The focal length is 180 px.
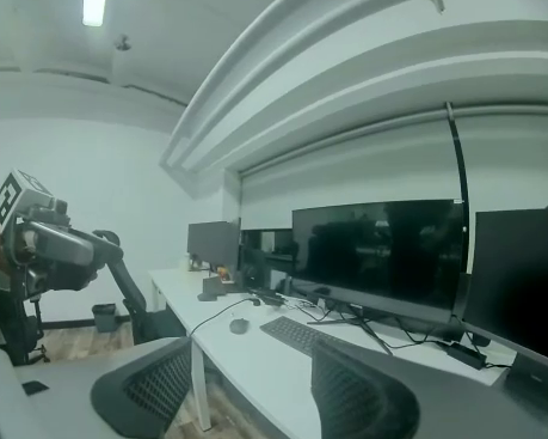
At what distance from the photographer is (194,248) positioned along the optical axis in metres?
1.656

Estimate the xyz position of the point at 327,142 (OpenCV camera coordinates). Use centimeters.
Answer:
(36.7, -52.3, 121.2)

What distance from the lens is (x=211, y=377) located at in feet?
3.267

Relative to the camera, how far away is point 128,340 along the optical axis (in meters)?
1.252

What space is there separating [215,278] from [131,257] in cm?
130.5

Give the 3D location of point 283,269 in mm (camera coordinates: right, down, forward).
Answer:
(87, 426, 1505)

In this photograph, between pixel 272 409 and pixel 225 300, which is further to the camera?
pixel 225 300

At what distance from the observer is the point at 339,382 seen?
0.057 metres

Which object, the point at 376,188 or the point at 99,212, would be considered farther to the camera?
the point at 99,212

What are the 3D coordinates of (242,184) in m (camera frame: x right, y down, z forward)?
(-0.330, -0.380, 1.946)

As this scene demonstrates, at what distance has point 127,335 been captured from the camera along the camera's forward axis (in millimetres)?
1326

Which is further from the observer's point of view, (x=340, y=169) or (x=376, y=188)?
(x=340, y=169)

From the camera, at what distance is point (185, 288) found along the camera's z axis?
3.324 ft

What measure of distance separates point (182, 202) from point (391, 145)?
7.588 feet

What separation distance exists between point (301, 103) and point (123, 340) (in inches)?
104.74

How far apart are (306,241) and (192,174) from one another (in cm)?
223.6

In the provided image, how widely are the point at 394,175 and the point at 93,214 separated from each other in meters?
2.719

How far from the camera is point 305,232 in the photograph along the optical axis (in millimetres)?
767

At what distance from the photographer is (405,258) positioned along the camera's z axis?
495mm

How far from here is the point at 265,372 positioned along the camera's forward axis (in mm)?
351

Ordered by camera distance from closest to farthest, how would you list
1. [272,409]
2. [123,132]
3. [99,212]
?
1. [272,409]
2. [99,212]
3. [123,132]

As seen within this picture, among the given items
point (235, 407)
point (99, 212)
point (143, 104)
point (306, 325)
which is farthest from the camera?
point (143, 104)

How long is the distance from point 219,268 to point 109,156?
1.975 metres
